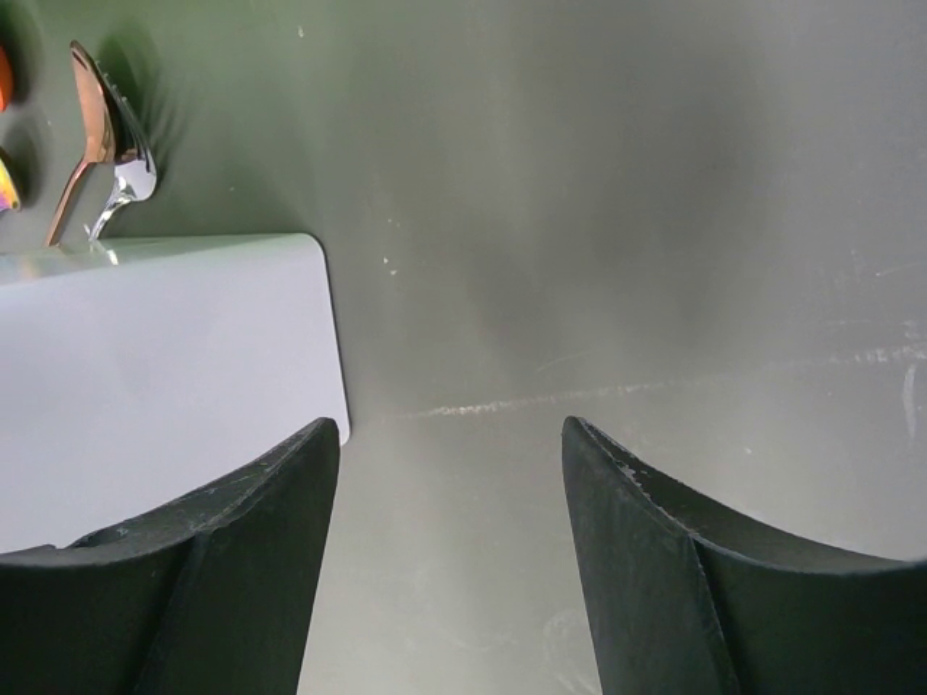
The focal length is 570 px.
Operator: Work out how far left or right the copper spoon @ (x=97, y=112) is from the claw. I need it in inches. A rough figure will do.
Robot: The left/right displacement of the copper spoon @ (x=97, y=112) relative to the tool tip is 6 inches to the left.
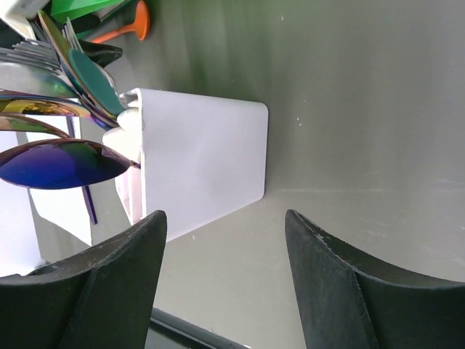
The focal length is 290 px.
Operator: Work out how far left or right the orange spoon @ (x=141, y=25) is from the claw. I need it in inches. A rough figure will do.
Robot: The left/right displacement of the orange spoon @ (x=141, y=25) relative to the tool tip is 4 inches to the left.
